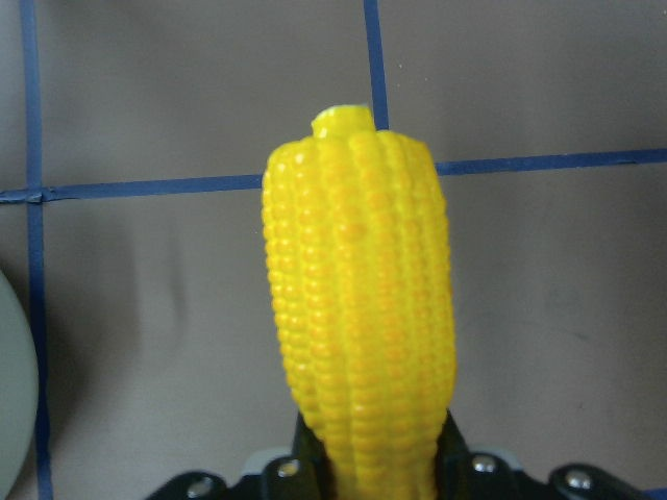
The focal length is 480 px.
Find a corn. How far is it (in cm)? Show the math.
Position in the image: (352, 202)
Edges: (274, 309), (450, 299)
Apparent span = √((450 − 274)² + (309 − 299)²) = 176 px
Real span ≈ 4.6 cm
Distance from the camera = focal length × real span / apparent span = 480 × 4.6 / 176 = 12.5 cm
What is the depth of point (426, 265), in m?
0.122
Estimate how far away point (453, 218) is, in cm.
33.5
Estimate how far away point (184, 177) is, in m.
0.332
